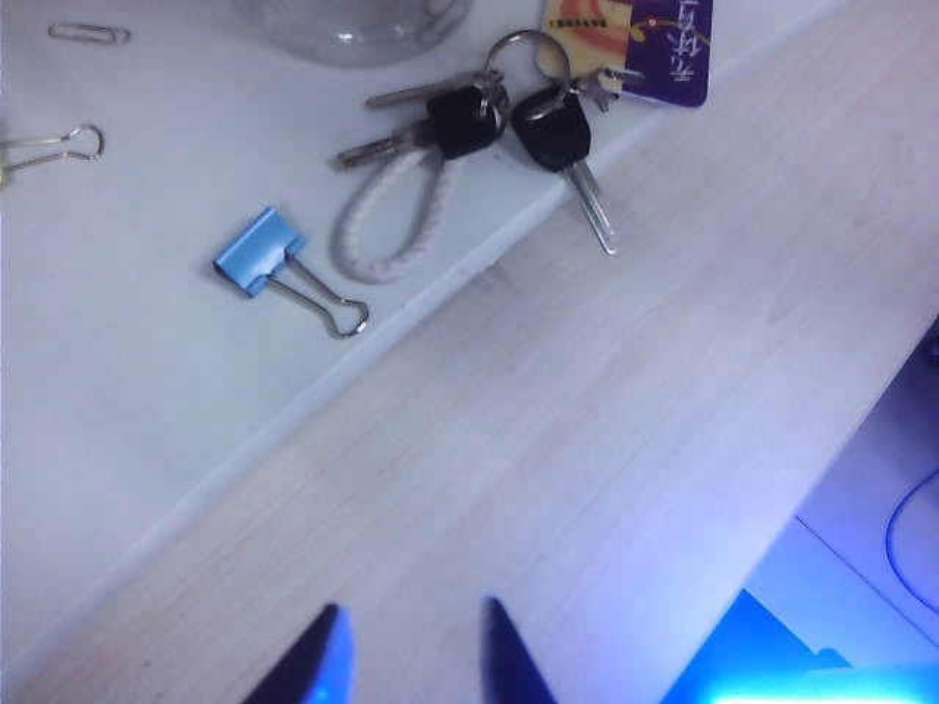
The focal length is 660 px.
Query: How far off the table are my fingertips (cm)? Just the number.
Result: 9.8
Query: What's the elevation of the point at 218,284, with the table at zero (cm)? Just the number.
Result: 0.0
